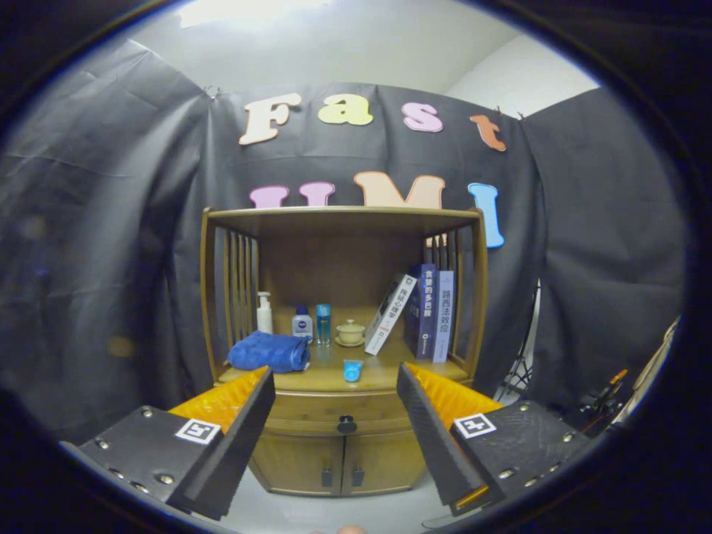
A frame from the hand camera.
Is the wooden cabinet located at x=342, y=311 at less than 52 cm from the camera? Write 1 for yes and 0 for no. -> 0
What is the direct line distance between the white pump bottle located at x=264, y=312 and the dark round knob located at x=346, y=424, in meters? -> Best guess: 0.523 m.
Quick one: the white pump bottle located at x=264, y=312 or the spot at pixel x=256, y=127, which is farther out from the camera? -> The spot at pixel x=256, y=127 is deeper.
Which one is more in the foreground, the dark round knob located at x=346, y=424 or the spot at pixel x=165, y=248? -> The dark round knob located at x=346, y=424 is in front.
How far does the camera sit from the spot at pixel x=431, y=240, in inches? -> Approximately 37.5 in.
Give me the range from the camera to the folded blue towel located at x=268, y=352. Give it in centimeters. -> Roughly 60.0 cm from the viewpoint.
